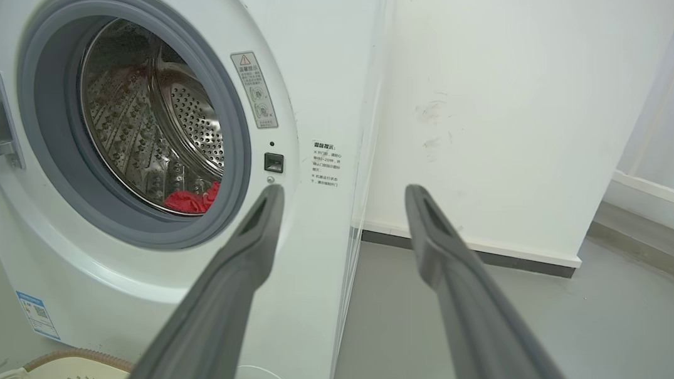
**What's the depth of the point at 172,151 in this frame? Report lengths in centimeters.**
It's 69.3 cm away.

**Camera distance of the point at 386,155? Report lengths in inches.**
Depth: 36.4 in.

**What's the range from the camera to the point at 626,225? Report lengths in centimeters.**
The camera is 118.7 cm from the point at 626,225.

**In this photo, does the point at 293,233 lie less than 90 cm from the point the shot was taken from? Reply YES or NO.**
YES.

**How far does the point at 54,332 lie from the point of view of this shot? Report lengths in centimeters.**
It's about 58.6 cm away.

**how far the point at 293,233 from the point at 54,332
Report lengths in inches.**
Estimated: 23.1 in.

